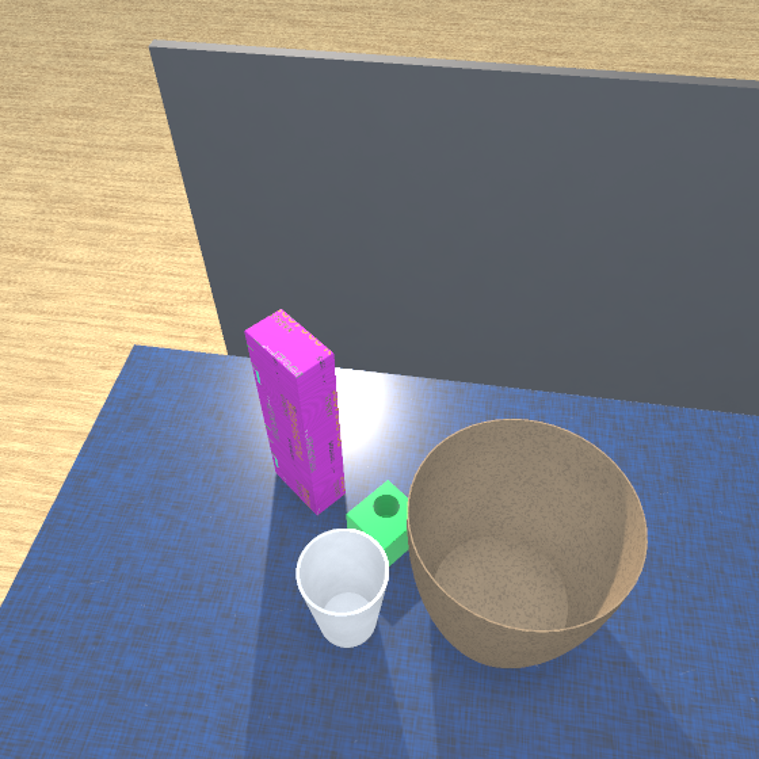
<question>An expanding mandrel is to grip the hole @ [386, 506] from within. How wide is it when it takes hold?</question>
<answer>2.8cm</answer>
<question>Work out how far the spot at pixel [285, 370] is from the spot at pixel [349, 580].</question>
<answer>23.8cm</answer>
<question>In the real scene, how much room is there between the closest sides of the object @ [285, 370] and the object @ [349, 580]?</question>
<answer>8.1cm</answer>
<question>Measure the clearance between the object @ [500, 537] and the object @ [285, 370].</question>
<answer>10.5cm</answer>
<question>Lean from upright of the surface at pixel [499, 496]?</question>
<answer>12°</answer>
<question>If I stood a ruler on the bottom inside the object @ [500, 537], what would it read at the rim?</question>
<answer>17.5cm</answer>
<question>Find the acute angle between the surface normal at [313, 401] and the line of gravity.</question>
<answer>90°</answer>
